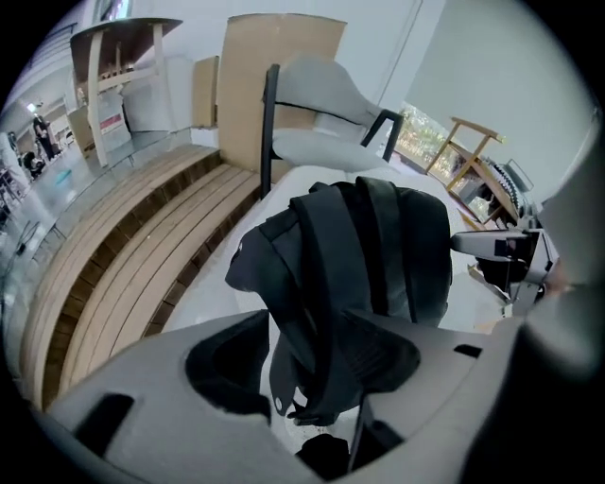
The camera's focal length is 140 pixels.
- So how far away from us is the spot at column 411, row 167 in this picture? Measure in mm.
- About 836 mm
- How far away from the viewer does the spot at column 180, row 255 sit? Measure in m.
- About 0.415 m
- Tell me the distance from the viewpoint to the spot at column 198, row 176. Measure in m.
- About 0.651 m
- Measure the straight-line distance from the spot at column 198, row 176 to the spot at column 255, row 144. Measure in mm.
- About 370 mm
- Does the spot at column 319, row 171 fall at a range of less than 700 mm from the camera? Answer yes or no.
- Yes
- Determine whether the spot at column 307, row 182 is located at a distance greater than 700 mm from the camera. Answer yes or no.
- No
